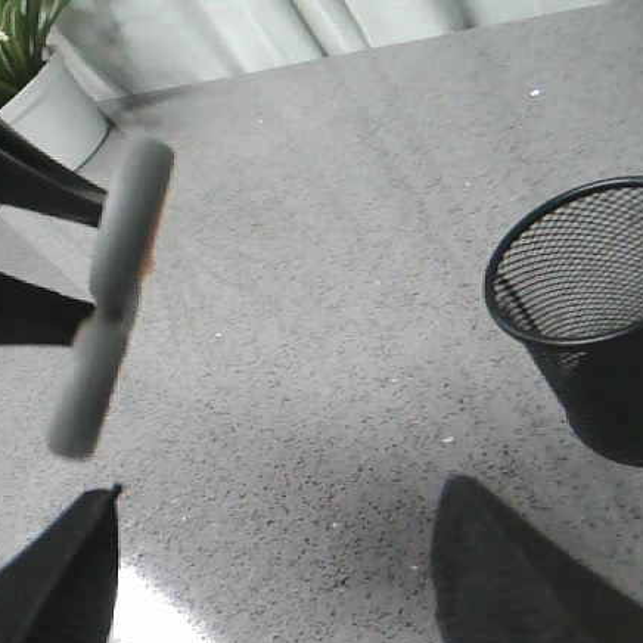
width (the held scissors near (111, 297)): 1.1 cm
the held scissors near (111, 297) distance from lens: 16.2 cm
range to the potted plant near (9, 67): 97.5 cm
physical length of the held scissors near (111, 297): 7.5 cm
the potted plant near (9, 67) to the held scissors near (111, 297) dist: 94.4 cm
